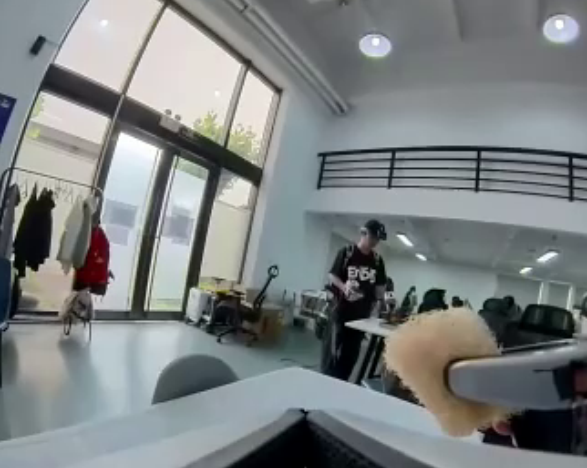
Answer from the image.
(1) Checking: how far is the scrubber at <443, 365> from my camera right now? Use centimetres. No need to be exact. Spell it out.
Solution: fifteen centimetres
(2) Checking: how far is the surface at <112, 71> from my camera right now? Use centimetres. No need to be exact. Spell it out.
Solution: two hundred eighty-eight centimetres
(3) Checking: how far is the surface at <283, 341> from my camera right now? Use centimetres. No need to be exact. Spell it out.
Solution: three hundred eighty-nine centimetres
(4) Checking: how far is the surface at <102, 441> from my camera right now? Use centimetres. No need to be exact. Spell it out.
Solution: thirty-three centimetres
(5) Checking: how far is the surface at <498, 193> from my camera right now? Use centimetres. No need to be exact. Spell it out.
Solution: three hundred eighty centimetres
